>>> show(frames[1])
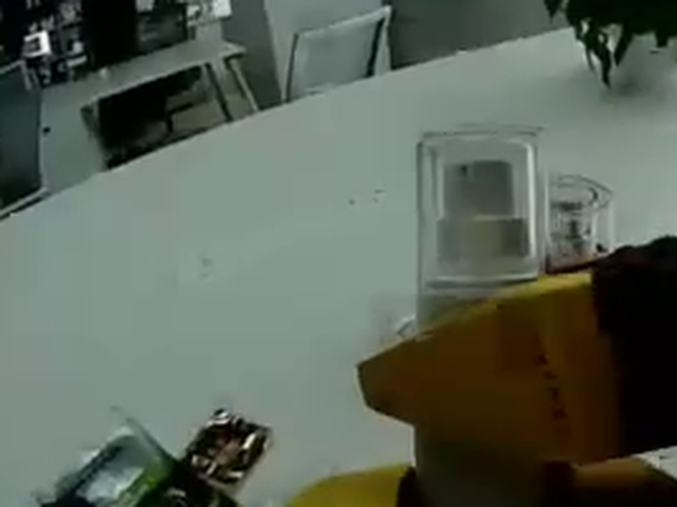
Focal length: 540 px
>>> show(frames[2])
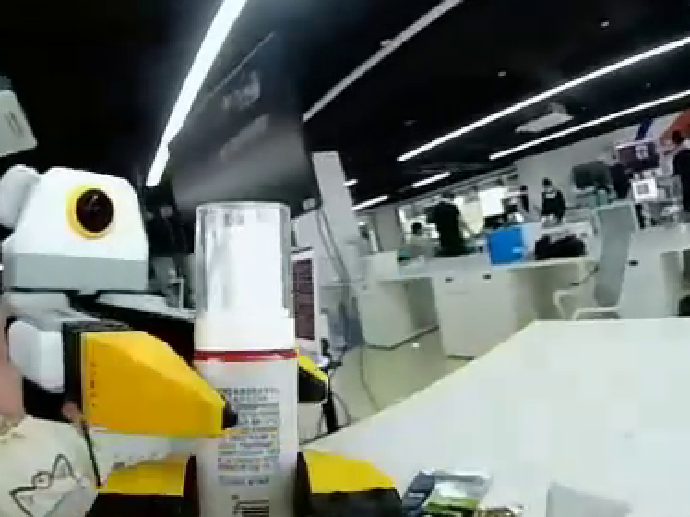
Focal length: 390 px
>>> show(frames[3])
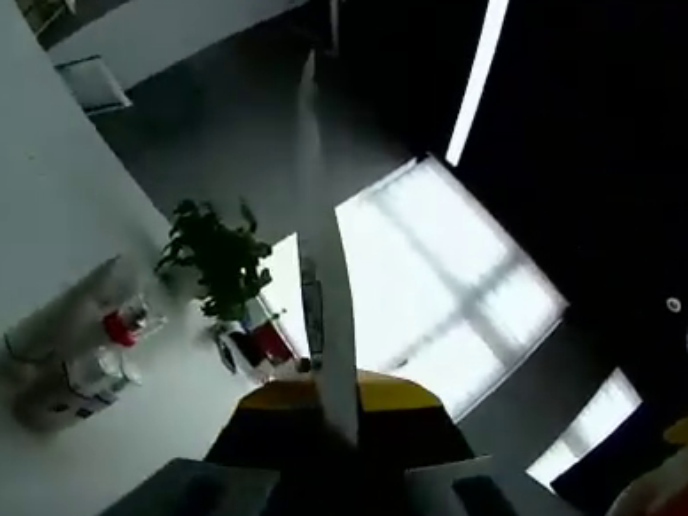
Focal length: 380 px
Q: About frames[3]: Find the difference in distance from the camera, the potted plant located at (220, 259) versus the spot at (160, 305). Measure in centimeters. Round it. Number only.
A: 16
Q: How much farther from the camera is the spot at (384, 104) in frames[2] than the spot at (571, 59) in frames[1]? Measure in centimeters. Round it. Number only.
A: 313
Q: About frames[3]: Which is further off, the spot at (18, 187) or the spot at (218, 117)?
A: spot at (218, 117)
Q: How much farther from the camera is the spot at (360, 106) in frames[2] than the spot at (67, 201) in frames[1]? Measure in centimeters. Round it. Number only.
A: 327
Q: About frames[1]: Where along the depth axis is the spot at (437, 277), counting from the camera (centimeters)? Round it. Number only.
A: 10
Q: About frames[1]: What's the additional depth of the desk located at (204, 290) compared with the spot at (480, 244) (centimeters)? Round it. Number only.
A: 49
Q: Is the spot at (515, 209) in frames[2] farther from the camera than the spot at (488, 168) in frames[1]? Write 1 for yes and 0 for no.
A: 1
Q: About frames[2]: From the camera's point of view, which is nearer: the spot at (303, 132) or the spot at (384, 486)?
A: spot at (384, 486)
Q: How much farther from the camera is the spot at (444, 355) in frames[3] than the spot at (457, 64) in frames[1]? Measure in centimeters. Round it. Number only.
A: 129
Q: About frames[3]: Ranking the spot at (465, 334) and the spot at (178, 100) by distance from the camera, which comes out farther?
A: spot at (178, 100)
